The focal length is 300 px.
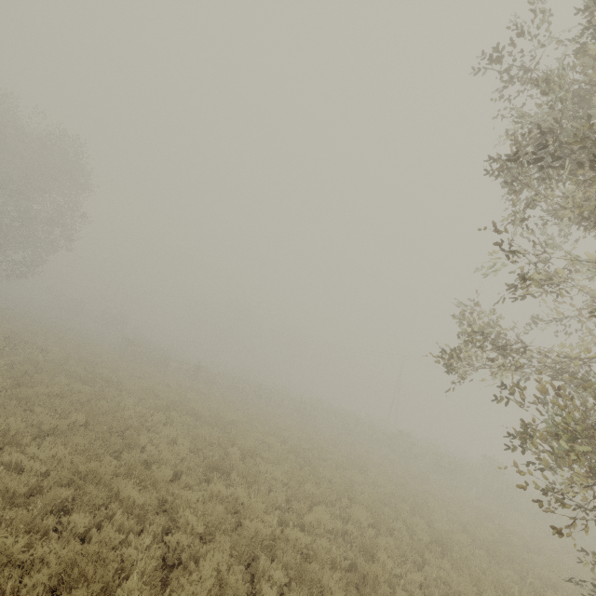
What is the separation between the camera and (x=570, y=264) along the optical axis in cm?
468

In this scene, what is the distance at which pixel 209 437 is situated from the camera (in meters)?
12.5

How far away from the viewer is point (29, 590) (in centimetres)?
371

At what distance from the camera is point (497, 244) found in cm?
335

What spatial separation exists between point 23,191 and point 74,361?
59.4 feet

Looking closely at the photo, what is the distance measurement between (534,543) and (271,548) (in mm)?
12631

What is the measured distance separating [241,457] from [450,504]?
1055 cm

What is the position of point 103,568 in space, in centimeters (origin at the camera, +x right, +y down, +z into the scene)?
(-271, 378, 416)

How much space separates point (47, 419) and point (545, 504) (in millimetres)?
27901

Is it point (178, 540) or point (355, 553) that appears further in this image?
point (355, 553)

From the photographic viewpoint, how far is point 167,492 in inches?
283

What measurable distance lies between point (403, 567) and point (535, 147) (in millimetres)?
9164

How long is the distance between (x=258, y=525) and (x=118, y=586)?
2.69 meters

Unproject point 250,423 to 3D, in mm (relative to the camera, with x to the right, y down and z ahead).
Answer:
(-2791, 7434, 17688)

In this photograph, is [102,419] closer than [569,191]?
No

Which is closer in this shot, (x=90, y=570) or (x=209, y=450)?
(x=90, y=570)

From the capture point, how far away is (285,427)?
19.2 m

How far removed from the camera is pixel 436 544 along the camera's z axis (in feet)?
30.9

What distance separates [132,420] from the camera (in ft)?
35.4

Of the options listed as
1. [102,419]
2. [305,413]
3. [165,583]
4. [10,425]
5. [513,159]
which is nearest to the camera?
[513,159]

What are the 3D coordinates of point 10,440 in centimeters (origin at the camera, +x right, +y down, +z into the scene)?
(-676, 337, 702)

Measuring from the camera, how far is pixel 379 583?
6.45 m

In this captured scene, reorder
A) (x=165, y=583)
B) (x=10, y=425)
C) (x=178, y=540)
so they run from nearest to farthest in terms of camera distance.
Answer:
(x=165, y=583) < (x=178, y=540) < (x=10, y=425)
